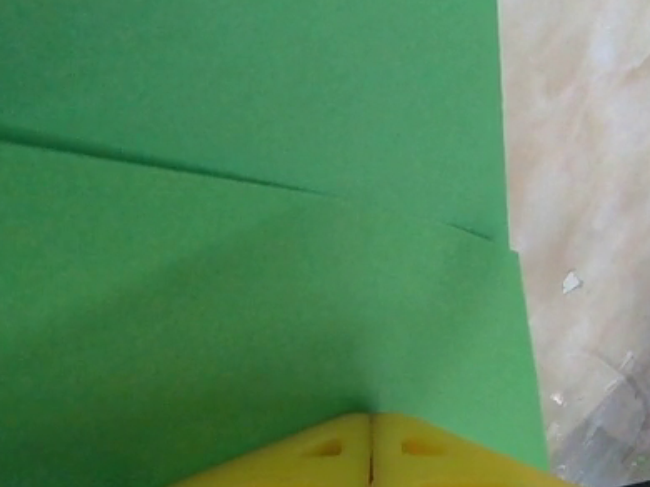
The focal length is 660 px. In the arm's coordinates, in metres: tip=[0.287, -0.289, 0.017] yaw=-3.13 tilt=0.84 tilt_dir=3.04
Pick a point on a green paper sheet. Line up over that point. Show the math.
Green paper sheet: pixel (79, 329)
Going straight down, the gripper lands at: (358, 435)
Offset right in the image ≈ -0.032 m
Offset up in the image ≈ 0.040 m
Image right, in the arm's axes = (cos(yaw), sin(yaw)) = (cos(-3.13), sin(-3.13)) = (-1.000, -0.012)
Image up, in the arm's axes = (-sin(yaw), cos(yaw)) = (0.012, -1.000)
Move = offset right × image right + offset up × image up = -0.032 × (-1.000, -0.012) + 0.040 × (0.012, -1.000) = (0.032, -0.040) m
Goal = tip + move = (0.287, -0.289) + (0.032, -0.040) = (0.319, -0.329) m
Distance to move = √(0.032² + (-0.040)²) = 0.051 m
Lined up to begin with (within 0.02 m)? 0.051 ≥ 0.02, so no
